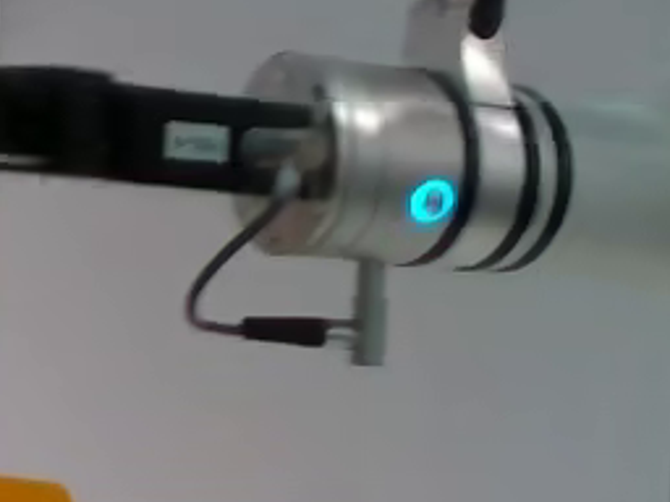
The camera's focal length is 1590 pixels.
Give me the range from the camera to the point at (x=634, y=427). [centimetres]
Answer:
85.1 centimetres
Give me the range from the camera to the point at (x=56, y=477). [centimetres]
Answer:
91.2 centimetres
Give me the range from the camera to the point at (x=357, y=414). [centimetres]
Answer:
87.5 centimetres
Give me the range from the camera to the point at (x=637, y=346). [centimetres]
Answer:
85.1 centimetres
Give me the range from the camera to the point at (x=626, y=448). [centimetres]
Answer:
85.2 centimetres
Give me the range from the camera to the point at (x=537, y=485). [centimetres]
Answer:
85.9 centimetres
